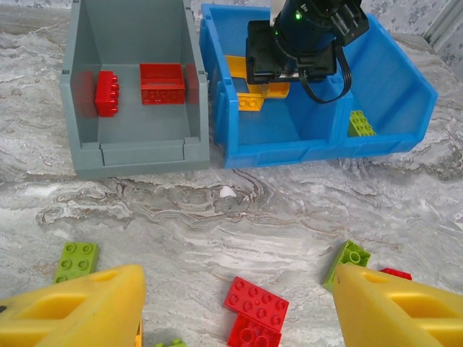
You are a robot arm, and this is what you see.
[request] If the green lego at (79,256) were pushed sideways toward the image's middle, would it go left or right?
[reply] right
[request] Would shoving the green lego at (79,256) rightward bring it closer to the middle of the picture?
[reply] yes
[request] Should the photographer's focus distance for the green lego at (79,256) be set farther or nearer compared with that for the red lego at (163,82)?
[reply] nearer
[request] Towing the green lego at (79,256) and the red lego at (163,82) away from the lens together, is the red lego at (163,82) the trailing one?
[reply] no
